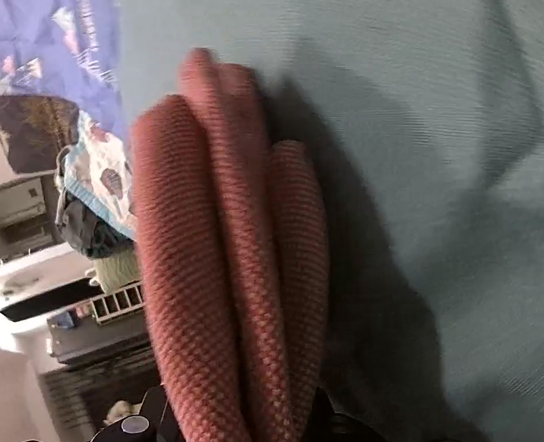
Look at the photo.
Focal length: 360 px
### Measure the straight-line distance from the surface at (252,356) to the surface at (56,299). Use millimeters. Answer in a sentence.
Measured point to point, the surface at (252,356) and the surface at (56,299) are 4284 mm apart.

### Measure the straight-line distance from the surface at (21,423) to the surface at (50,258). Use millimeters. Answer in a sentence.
Measured point to point, the surface at (21,423) and the surface at (50,258) are 2275 mm apart.

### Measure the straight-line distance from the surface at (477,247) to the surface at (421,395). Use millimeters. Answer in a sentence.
Measured point to point, the surface at (477,247) and the surface at (421,395) are 46 mm apart.

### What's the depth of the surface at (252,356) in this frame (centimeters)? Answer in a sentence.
Measured from the camera, the surface at (252,356) is 6.2 cm away.

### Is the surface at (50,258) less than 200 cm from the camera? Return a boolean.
false

